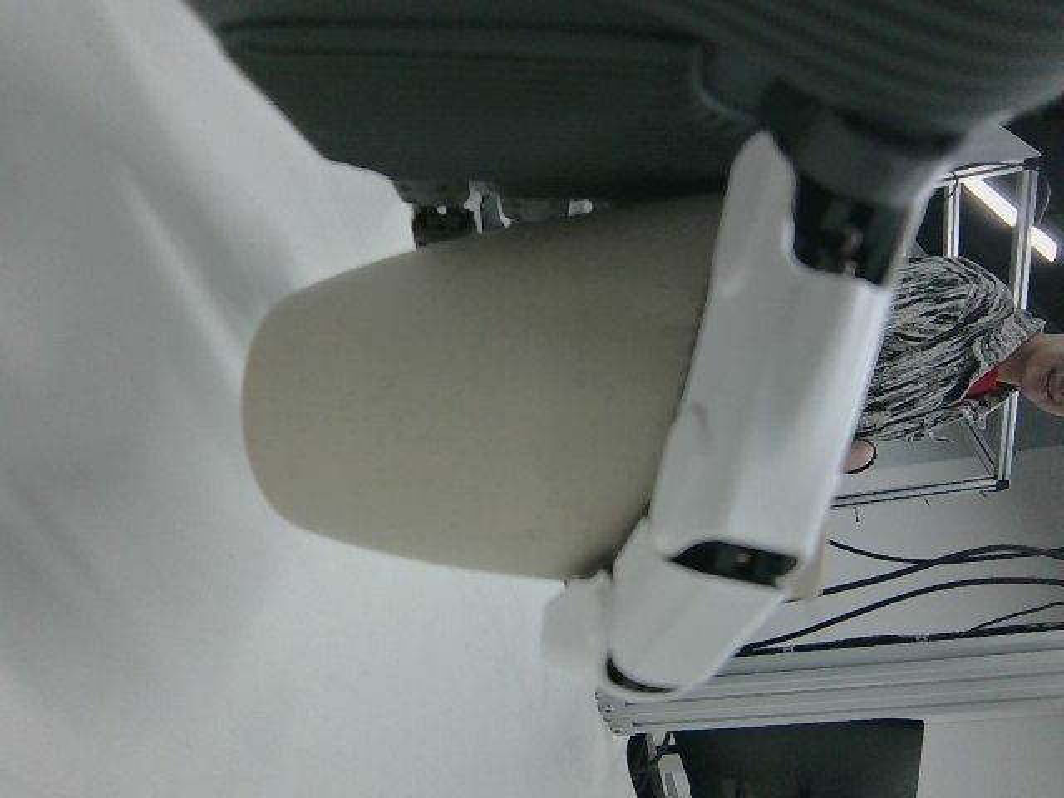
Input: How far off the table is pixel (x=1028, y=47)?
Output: 0.170 meters.
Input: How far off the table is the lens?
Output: 0.142 meters.
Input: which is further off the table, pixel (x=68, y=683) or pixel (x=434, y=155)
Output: Pixel (x=434, y=155).
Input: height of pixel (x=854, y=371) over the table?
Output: 0.156 meters.
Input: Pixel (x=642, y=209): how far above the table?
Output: 0.136 meters.
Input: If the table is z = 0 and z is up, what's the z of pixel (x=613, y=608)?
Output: 0.124 meters.
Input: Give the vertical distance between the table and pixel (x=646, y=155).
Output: 0.139 meters.
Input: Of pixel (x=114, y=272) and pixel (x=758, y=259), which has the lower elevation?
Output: Pixel (x=114, y=272).
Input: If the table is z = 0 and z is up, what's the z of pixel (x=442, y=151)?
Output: 0.114 meters.
